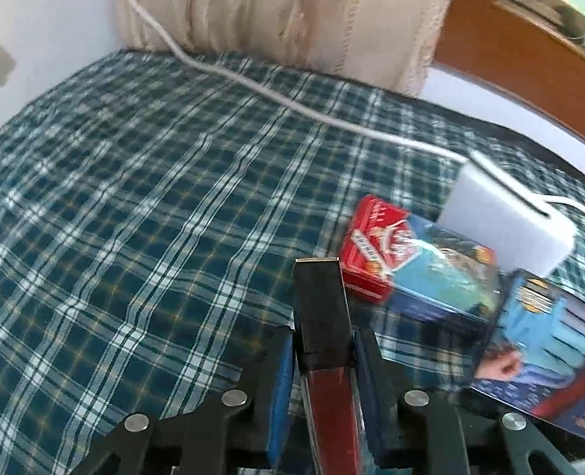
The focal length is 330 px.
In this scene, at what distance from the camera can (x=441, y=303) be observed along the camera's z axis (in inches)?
5.74

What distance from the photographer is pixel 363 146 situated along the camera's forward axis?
0.843 ft

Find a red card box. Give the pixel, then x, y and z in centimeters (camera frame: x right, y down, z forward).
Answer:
(372, 243), at (4.2, 0.3, 16.8)

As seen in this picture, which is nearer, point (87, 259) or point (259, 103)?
point (87, 259)

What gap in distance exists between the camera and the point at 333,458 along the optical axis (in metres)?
0.100

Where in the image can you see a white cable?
[306, 110]

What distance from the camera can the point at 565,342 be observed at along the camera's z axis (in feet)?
0.341

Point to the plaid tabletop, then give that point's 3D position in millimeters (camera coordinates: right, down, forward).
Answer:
[115, 227], at (-105, -7, 172)

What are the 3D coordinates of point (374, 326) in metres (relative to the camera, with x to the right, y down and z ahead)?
(0.040, 0.044, 0.153)

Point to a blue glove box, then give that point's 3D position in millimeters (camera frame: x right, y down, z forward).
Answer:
(443,274), at (79, 19, 156)

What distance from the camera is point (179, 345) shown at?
0.438ft

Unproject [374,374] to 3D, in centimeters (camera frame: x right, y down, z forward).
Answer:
(2.3, 4.0, 8.6)

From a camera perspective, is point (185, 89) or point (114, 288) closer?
point (114, 288)

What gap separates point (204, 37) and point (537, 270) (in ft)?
1.319

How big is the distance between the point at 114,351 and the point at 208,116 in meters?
0.203

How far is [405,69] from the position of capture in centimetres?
31.9

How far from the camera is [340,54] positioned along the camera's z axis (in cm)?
31.8

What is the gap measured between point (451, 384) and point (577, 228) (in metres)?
0.253

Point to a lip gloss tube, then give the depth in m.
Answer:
(327, 375), 0.106 m

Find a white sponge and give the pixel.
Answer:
[507,216]

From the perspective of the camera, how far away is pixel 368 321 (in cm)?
15.5

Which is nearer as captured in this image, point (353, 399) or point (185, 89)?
point (353, 399)

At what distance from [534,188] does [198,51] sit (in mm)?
415
